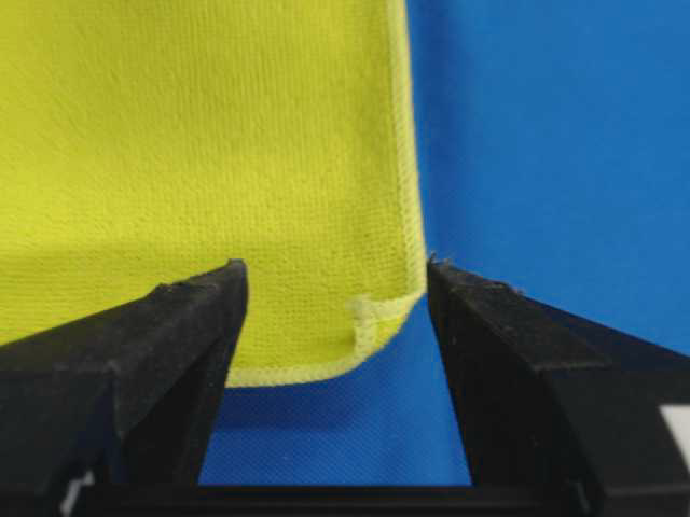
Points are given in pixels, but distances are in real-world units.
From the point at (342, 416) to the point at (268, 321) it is 3.5 cm.
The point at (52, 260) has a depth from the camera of 19.5 cm.
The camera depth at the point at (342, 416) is 19.7 cm.
